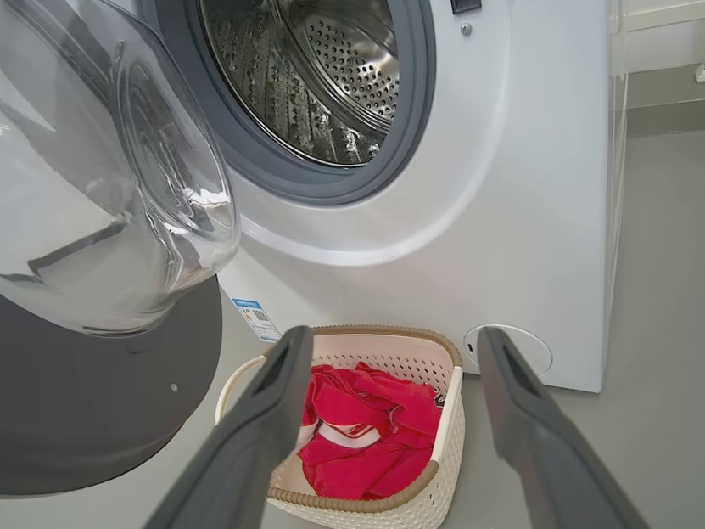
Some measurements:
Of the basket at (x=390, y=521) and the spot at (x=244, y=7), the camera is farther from the spot at (x=244, y=7).
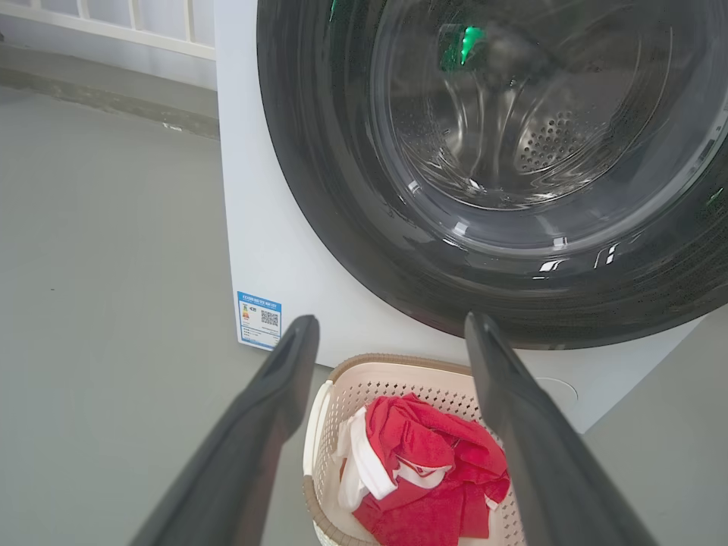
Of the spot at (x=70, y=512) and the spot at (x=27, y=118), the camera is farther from the spot at (x=27, y=118).
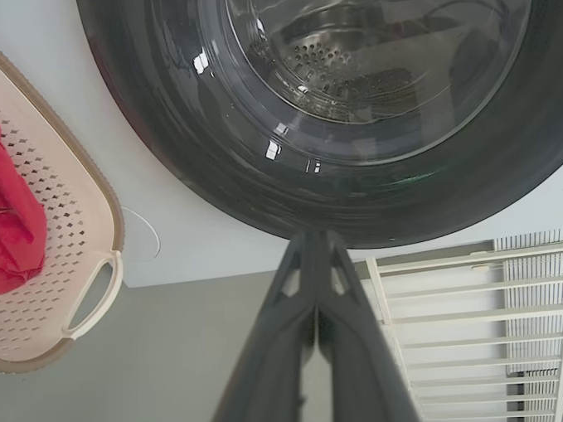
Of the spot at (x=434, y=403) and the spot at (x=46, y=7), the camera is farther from the spot at (x=434, y=403).
